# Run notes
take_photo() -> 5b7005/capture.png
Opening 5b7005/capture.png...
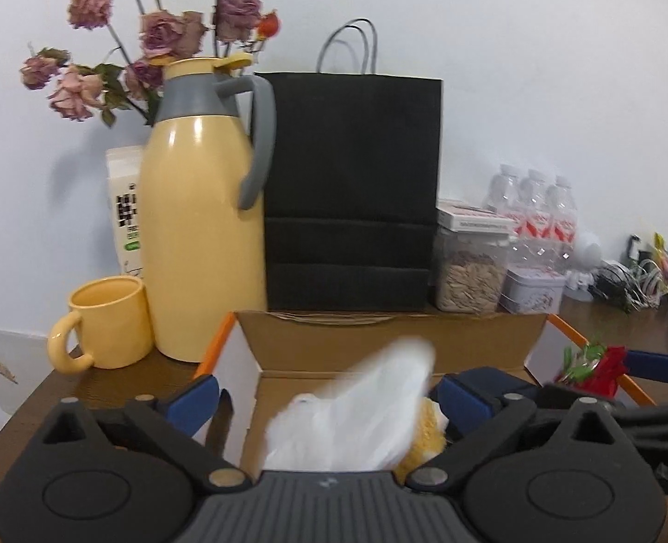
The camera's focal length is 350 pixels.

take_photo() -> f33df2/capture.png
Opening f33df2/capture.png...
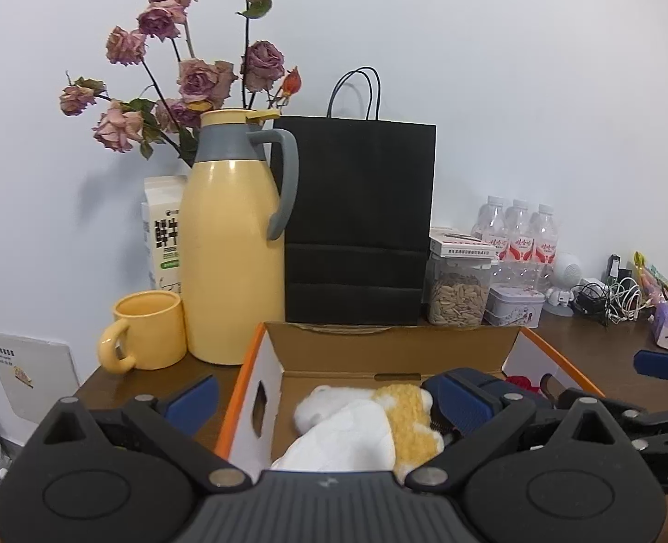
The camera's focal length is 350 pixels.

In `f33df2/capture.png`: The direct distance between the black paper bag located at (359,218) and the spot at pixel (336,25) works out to 38.3 cm.
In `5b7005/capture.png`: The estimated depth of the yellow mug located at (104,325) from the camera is 29.3 cm.
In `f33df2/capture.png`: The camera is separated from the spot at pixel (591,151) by 60.2 cm.
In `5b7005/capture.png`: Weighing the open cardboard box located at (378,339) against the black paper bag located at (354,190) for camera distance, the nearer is the open cardboard box.
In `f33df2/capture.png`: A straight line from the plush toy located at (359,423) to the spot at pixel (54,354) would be 87.1 cm long.
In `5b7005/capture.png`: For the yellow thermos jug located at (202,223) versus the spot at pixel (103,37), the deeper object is the spot at pixel (103,37).
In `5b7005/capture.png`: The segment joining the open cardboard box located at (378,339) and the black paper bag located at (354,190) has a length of 21.1 cm.
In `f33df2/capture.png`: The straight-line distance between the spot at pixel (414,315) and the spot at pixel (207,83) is 46.3 cm.
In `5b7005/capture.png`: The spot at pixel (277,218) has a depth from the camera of 44.9 cm.
